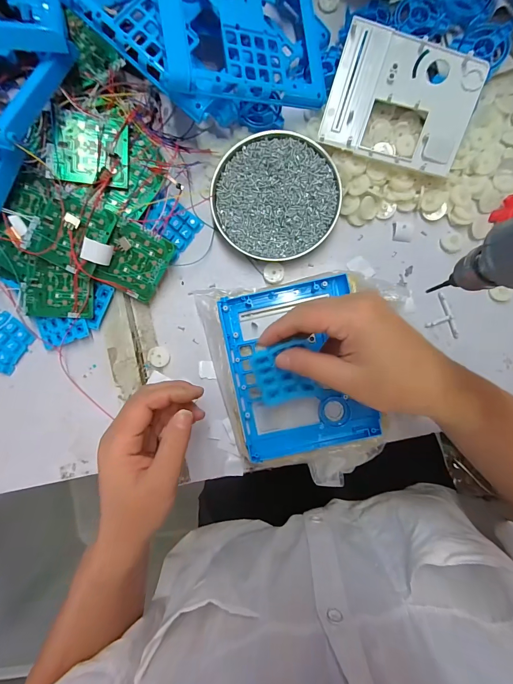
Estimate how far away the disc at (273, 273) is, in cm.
36.0
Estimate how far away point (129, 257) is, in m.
0.34
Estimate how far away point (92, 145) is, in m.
0.32
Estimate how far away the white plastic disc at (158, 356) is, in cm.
36.5
